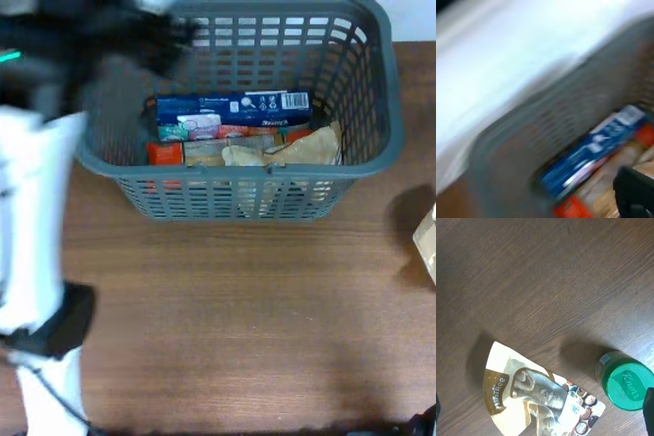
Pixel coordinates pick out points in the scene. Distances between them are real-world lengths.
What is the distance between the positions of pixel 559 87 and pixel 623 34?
141 millimetres

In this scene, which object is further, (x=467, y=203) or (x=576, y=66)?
(x=467, y=203)

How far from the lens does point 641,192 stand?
0.275 feet

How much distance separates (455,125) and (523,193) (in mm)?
221

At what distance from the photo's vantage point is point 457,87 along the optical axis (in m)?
0.38

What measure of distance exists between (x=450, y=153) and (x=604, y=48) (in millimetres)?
427

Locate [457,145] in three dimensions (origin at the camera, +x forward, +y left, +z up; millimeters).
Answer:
(479, 225, -94)

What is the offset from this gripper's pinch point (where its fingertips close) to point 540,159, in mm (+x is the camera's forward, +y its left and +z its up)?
(334, -4, -74)

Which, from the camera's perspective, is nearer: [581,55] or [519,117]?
[519,117]

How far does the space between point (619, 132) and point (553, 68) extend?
0.734 ft

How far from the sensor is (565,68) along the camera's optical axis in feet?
1.83

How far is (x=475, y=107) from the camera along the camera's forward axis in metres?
0.44

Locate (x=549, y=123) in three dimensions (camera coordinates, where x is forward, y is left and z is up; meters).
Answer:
(0.360, -0.007, -0.027)

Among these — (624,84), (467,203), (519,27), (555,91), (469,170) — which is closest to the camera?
(469,170)

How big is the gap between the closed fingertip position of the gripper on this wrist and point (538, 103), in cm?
23.3

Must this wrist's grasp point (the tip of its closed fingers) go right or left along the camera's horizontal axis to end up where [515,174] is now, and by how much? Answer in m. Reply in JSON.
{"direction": "left", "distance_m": 0.047}

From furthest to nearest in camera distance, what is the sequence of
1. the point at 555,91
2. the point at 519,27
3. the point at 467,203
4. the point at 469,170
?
1. the point at 467,203
2. the point at 519,27
3. the point at 555,91
4. the point at 469,170

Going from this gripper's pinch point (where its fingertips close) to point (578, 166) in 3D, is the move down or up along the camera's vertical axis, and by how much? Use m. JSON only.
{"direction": "down", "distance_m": 0.089}

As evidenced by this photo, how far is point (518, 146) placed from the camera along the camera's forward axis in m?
0.35

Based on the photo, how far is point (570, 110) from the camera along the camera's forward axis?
375 millimetres

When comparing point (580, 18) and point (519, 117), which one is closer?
point (519, 117)

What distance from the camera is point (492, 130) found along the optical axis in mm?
311

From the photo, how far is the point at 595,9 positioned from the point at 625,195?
0.49 meters

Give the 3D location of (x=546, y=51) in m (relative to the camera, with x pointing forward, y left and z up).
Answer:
(0.471, -0.001, 0.135)

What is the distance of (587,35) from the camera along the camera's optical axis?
52.8 centimetres

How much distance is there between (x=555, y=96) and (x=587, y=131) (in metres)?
0.18

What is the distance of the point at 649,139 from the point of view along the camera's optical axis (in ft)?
1.49
